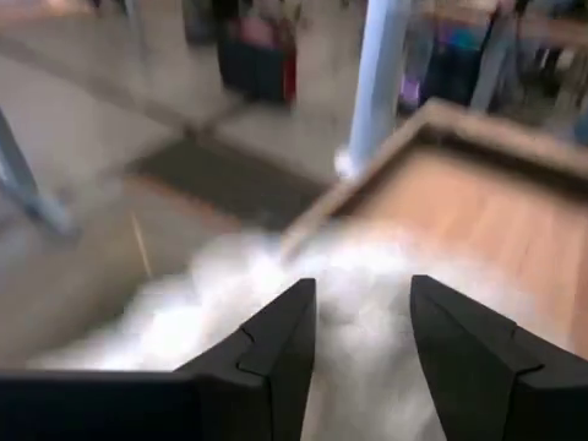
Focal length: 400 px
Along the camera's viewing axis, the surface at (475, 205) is 568 mm out.
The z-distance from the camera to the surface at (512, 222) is 539 mm.
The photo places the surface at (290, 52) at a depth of 2530 mm.
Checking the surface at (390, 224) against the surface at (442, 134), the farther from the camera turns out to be the surface at (442, 134).
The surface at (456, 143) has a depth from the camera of 681 mm.
